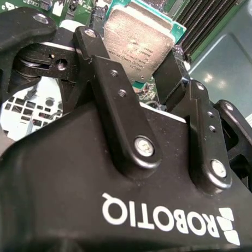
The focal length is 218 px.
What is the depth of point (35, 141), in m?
0.063
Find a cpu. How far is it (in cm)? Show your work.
Location: (138, 33)
Edge pixels: (105, 22), (164, 59)
Apparent size = √((164 − 105)² + (59 − 22)²) = 70 px
Physical size ≈ 4.8 cm
Depth = focal length × physical size ÷ apparent size = 218 × 4.8 ÷ 70 = 14.9 cm
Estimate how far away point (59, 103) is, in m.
0.280
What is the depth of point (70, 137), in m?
0.069
